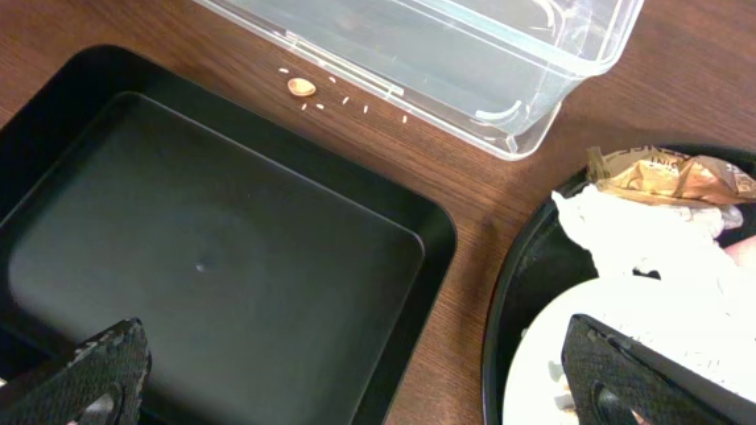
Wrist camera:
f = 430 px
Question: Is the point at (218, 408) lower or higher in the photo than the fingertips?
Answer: Lower.

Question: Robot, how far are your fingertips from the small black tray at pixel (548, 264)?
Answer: Around 23.5 cm.

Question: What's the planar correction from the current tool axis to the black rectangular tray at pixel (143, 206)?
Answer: Left: 14.2 cm; down: 6.2 cm.

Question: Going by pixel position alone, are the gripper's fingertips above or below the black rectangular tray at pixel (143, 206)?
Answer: Below.

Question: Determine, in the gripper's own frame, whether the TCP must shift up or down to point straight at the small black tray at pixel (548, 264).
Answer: Down.

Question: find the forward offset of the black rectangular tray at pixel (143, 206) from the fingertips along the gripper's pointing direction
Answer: Around 17.5 cm.

